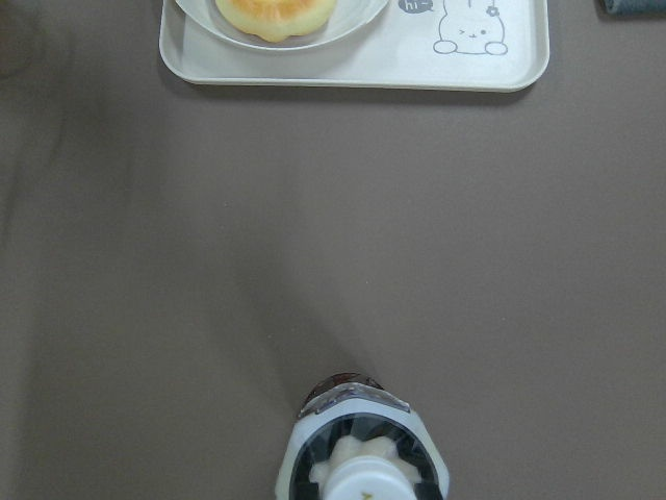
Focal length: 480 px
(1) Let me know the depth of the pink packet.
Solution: Pink packet not visible.
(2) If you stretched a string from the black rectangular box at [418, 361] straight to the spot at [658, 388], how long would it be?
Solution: Can't see any black rectangular box.
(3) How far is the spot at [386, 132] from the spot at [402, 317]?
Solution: About 0.145 meters.
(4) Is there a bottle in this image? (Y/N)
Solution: Y.
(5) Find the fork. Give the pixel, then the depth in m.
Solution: Not in frame.
